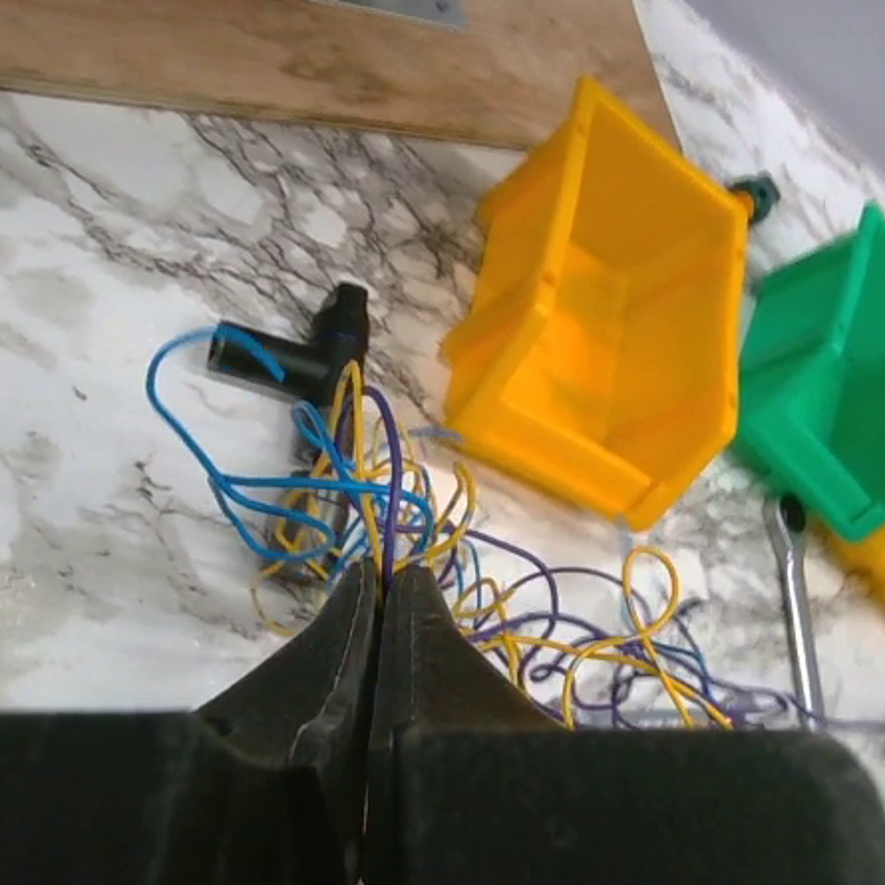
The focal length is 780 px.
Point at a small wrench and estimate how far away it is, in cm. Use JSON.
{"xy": [786, 516], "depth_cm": 49.5}
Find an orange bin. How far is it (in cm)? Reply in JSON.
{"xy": [591, 353], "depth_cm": 43.2}
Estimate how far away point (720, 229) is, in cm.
40.8
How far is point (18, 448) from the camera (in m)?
0.266
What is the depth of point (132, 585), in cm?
27.6
